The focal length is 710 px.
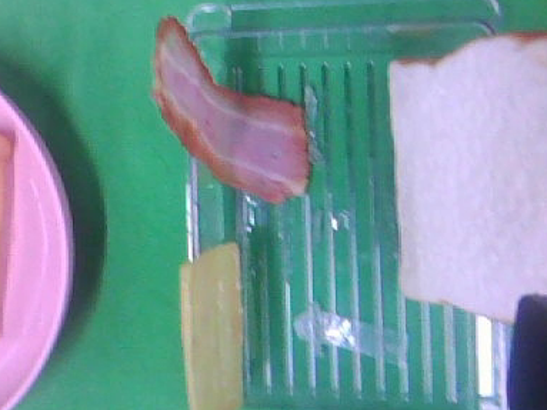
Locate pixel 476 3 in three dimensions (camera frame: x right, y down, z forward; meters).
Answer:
(0.095, -0.095, 0.343)

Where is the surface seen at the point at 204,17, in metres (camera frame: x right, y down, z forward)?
(-0.035, -0.094, 0.355)

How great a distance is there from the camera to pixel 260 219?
1.169 ft

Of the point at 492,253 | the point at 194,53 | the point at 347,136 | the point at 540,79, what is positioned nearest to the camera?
the point at 540,79

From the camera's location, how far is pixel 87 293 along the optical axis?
1.212 feet

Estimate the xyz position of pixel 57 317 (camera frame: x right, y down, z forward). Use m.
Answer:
(-0.103, 0.054, 0.339)

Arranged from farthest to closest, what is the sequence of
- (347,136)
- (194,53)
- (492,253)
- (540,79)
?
(347,136) → (194,53) → (492,253) → (540,79)

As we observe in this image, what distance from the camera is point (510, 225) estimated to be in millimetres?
257

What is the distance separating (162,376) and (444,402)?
139 millimetres

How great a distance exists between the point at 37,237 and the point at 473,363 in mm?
223

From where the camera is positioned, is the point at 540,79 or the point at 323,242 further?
the point at 323,242

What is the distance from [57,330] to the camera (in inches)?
13.37

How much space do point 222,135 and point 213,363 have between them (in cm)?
10.6

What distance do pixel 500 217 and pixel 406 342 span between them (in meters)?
0.112

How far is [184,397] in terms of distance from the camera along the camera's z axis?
36.7 cm

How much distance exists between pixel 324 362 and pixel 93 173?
0.151 m

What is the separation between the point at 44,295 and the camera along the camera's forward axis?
1.194ft

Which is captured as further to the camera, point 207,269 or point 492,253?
point 207,269

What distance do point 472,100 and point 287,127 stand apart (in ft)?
0.324

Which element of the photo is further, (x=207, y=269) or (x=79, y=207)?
(x=79, y=207)

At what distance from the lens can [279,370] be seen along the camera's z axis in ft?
1.184

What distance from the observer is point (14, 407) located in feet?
1.241

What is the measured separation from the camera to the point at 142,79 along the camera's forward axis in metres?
0.360
